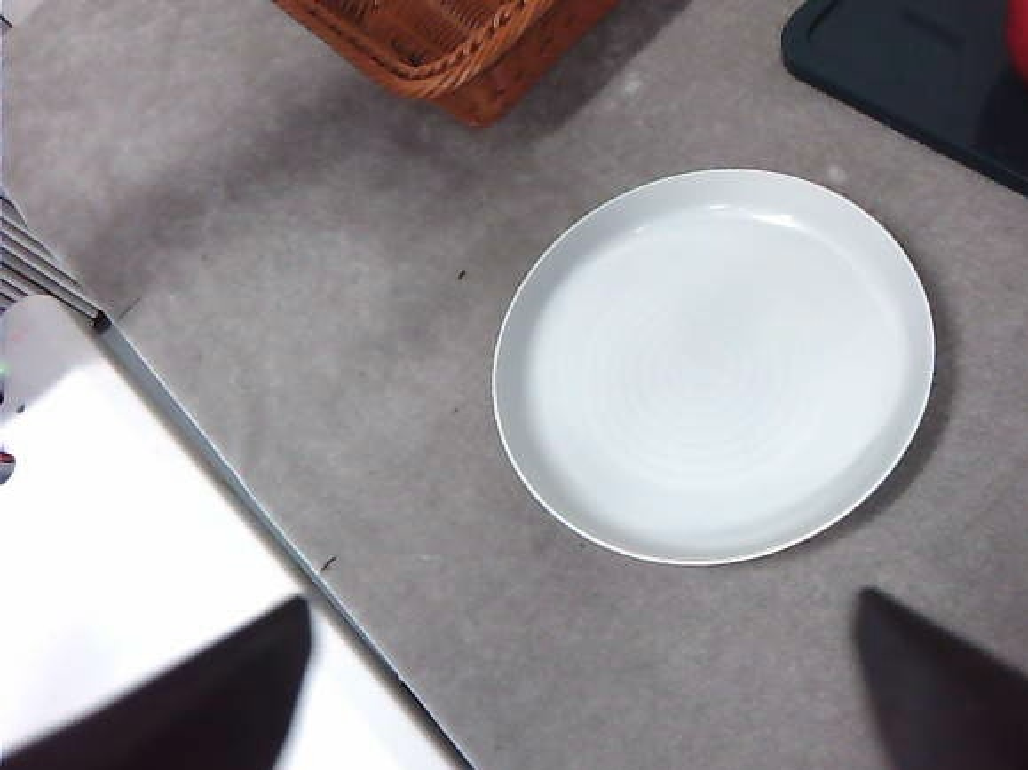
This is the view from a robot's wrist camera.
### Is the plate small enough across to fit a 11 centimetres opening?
No

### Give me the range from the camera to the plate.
35.1 centimetres

